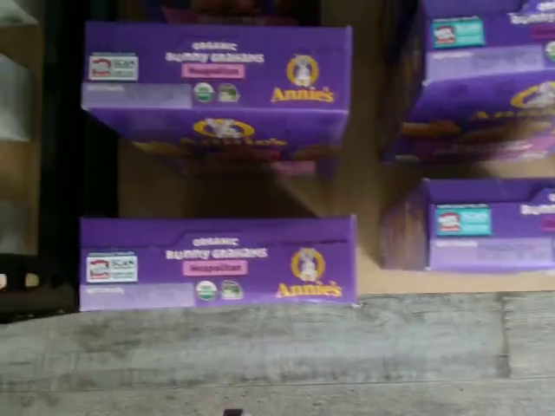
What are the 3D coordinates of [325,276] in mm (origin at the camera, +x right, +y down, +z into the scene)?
(20, 28, 252)

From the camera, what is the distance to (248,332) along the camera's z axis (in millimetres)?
522

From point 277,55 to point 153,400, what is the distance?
389 millimetres

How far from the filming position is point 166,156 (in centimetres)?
37.5

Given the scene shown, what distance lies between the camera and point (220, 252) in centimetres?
25.5

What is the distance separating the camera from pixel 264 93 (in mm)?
264

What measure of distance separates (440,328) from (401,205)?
0.222m

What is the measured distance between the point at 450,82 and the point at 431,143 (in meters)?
0.115

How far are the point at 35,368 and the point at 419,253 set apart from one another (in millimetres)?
437

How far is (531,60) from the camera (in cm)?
25.9

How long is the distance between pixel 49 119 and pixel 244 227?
243 mm

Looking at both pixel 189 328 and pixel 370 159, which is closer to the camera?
pixel 370 159

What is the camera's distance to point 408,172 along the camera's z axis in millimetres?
456

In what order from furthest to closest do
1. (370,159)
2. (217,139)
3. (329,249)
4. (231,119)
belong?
1. (370,159)
2. (217,139)
3. (231,119)
4. (329,249)

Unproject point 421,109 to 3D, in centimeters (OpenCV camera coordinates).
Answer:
(7.9, -6.3, 30.5)

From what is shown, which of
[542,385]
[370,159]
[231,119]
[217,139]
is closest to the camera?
[231,119]

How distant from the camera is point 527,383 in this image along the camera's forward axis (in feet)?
1.627

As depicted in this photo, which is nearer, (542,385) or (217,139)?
(217,139)

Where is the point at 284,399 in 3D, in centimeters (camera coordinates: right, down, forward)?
(-0.1, 17.7, 51.1)

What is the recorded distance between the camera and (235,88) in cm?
26.5

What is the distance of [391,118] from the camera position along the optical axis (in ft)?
1.263

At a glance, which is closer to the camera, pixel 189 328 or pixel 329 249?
pixel 329 249

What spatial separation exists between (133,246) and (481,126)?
0.749 feet
